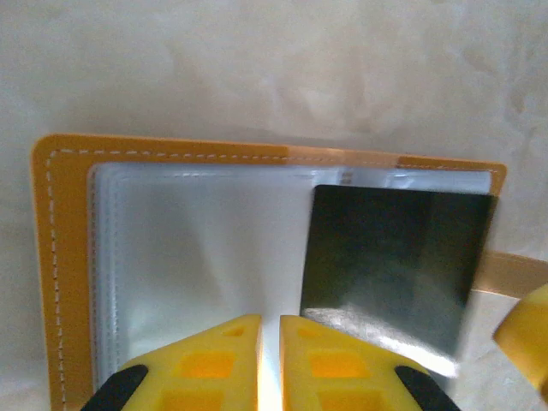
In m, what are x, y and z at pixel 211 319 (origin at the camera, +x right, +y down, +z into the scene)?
(-0.017, 0.033, 0.100)

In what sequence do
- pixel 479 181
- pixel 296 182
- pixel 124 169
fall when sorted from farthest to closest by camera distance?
pixel 479 181 > pixel 296 182 > pixel 124 169

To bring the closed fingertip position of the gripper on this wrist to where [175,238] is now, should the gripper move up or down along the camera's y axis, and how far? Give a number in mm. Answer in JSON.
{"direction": "up", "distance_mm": 26}

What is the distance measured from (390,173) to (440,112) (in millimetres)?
31

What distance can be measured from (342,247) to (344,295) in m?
0.02

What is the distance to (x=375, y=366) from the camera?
0.210 ft

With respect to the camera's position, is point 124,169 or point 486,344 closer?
point 124,169

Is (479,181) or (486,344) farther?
(486,344)

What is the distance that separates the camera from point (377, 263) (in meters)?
0.11

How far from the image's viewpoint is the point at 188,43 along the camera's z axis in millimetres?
77

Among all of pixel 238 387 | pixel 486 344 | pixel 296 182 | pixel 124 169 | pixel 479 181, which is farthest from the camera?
pixel 486 344

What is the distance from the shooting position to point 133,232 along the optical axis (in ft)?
0.27

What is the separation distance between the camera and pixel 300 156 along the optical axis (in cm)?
9.9

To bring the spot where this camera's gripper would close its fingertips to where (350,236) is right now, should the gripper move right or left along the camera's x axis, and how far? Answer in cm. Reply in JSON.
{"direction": "right", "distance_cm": 2.5}

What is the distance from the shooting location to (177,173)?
8.4cm

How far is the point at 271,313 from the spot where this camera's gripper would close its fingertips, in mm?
15

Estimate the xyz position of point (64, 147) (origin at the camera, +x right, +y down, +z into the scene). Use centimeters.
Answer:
(-4.3, -1.3, 7.1)

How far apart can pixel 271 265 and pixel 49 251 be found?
0.06m

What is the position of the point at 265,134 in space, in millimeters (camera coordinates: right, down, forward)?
(-1, -20, 92)

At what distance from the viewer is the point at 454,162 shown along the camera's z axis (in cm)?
13.2

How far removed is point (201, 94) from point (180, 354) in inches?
2.31

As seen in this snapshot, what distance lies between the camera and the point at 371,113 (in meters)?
0.11

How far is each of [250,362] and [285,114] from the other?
63 mm

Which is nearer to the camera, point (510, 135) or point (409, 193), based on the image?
point (409, 193)

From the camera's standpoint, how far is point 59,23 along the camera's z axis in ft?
0.21

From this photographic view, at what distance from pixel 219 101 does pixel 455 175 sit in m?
0.10

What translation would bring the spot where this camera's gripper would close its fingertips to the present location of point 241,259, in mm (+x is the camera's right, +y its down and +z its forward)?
(-9, -19, 5)
